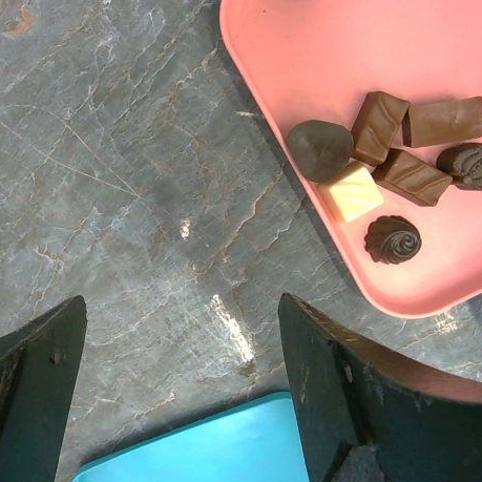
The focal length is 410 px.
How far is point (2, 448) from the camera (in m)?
0.08
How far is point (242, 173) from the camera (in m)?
0.24
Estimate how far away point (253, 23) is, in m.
0.22
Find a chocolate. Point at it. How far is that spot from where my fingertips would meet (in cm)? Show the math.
Where the fingertips would meet: pixel (182, 305), depth ≈ 14.9 cm
Chocolate: pixel (449, 121), depth ≈ 21.0 cm
Forward = object depth - fingertip depth = 21.0 - 14.9 = 6.1 cm
Right of the fingertips ≈ 13.7 cm
Down from the fingertips ≈ -8.7 cm
Straight-line distance = sqrt(forward^2 + right^2 + down^2) = sqrt(6.1^2 + 13.7^2 + (-8.7)^2) = 17.3 cm
